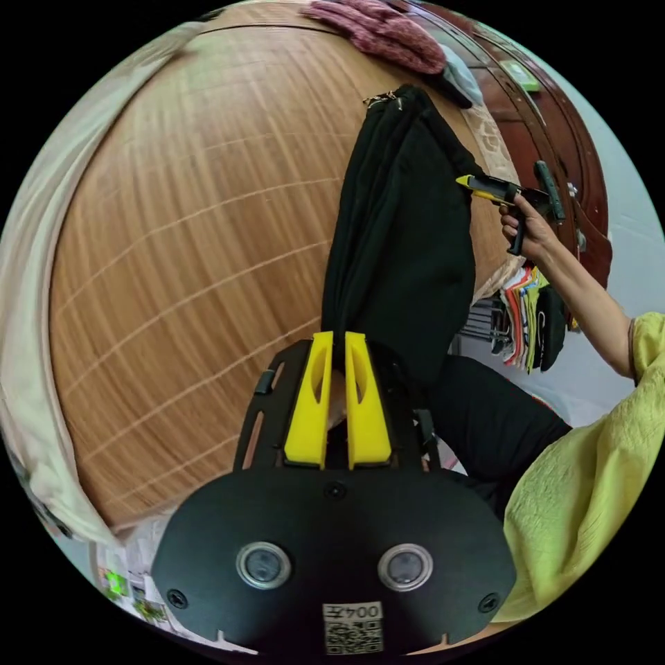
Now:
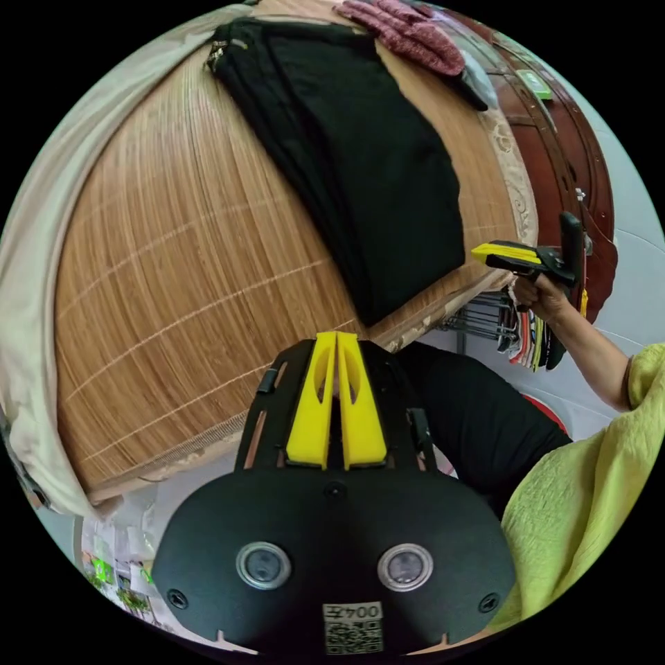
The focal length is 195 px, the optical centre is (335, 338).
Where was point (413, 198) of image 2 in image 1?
[391, 236]
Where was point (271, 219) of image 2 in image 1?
[238, 295]
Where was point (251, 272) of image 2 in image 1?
[227, 353]
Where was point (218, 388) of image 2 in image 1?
[215, 449]
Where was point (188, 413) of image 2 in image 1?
[193, 468]
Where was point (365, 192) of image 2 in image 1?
[336, 245]
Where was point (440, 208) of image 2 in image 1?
[422, 239]
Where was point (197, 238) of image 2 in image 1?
[169, 326]
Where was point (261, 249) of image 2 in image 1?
[232, 329]
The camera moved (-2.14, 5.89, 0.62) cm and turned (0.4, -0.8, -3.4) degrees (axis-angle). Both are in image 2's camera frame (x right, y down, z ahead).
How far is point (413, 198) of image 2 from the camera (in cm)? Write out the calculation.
Match in image 1: (391, 236)
Lens distortion: too large to triangulate
Estimated depth ≈ 18.5 cm
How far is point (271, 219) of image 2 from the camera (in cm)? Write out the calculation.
Match in image 1: (238, 295)
Lens distortion: too large to triangulate
Estimated depth ≈ 13.8 cm
